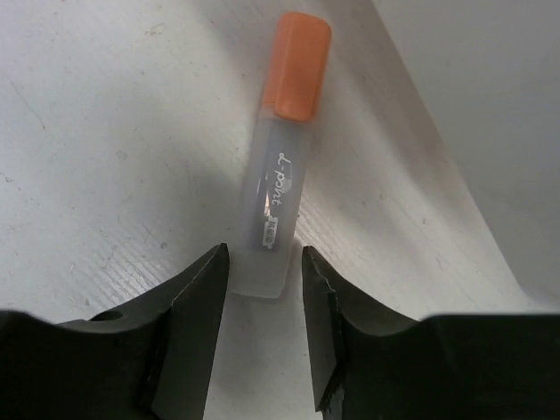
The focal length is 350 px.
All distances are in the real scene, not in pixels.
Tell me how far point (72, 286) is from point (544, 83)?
0.236 meters

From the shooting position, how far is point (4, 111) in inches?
5.21

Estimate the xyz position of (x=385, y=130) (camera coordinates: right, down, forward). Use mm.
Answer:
(48, -36, 159)

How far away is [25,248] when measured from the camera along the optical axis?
0.134 meters

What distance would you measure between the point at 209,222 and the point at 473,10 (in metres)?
0.158

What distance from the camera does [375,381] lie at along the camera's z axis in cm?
5.0

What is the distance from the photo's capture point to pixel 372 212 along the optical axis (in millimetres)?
158

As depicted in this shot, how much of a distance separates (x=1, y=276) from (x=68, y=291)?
0.081ft

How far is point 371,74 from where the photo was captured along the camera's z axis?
0.157 m

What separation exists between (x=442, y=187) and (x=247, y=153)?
9.3 centimetres

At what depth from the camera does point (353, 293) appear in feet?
0.305

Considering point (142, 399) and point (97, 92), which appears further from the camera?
point (97, 92)

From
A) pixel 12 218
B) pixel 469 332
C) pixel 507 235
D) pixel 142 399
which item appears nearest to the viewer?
pixel 469 332

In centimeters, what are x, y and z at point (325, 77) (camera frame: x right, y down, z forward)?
(2.0, -5.8, 15.4)

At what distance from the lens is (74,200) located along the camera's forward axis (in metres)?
0.137

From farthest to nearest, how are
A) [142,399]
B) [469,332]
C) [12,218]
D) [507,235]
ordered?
[507,235] > [12,218] > [142,399] > [469,332]

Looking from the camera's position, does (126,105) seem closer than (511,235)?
Yes

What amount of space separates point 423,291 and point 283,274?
0.225ft

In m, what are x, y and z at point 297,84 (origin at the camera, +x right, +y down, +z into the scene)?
(0.007, -0.049, 0.137)

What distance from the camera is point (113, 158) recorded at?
13.9 cm

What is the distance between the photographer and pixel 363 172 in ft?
0.516

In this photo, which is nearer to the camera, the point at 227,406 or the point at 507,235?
the point at 227,406

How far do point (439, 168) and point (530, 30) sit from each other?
83mm
